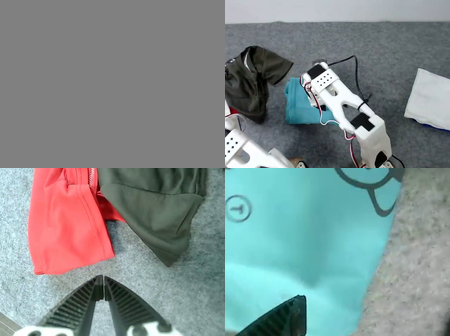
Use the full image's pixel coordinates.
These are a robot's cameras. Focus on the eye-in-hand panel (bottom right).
(1) Depth of the teal shirt near (x=277, y=207) from the viewer?
Solution: 14.3 centimeters
(2) For this photo, is the point at (x=365, y=175) or the point at (x=387, y=314) closer to the camera?
Solution: The point at (x=365, y=175)
(3) In this picture, how far from the camera is the point at (x=359, y=200)?
Solution: 14.6 centimeters
(4) Give the 3D distance separating the teal shirt near (x=277, y=207) and the point at (x=387, y=314).
Solution: 11.1 centimeters
(5) Give me the range from the camera to the point at (x=396, y=283).
Solution: 18.0 centimeters
(6) Depth to the point at (x=275, y=231), please.
Solution: 15.0 centimeters
